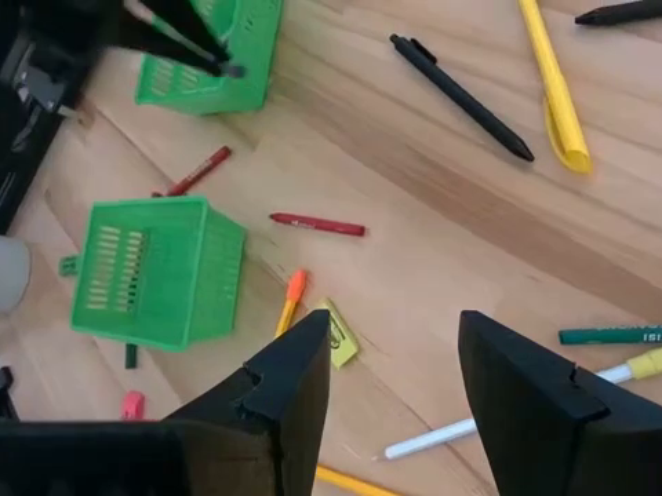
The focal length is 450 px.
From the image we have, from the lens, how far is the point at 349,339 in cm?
30.3

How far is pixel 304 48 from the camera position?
385 millimetres

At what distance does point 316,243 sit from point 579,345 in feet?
0.620

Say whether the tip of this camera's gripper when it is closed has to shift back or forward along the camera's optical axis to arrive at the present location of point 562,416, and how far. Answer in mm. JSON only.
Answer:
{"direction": "back", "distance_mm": 46}

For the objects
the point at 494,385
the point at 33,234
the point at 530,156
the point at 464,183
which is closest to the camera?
the point at 494,385

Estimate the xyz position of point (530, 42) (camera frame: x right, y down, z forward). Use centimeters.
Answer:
(12.7, -13.2, 27.8)

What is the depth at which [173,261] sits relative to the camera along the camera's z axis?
0.421m

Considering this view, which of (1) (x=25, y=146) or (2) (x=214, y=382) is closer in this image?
(2) (x=214, y=382)

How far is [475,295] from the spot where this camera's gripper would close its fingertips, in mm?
175

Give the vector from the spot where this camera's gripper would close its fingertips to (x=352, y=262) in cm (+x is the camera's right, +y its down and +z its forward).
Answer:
(-0.1, -0.9, 21.1)

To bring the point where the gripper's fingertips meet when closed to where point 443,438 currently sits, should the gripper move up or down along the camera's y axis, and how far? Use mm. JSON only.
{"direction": "down", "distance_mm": 93}

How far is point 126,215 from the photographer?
412 millimetres

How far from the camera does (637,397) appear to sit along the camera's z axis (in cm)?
6.2

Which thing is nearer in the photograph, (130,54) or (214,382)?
(214,382)

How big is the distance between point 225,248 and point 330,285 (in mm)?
89

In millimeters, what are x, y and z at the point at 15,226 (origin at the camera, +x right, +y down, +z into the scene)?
(-414, -28, 611)

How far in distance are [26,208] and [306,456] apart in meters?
0.660

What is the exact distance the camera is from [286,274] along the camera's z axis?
350mm

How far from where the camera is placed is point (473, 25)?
0.302 meters

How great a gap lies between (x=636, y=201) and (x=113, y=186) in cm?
48.7

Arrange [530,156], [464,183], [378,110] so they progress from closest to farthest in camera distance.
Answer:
[530,156] → [464,183] → [378,110]

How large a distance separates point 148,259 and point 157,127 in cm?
14.3

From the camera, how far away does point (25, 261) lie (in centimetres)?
56.8

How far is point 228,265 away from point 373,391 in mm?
150

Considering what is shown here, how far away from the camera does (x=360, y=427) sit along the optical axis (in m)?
0.293

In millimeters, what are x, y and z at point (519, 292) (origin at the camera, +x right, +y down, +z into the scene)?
(110, 26, 254)

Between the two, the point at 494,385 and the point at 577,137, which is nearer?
the point at 494,385
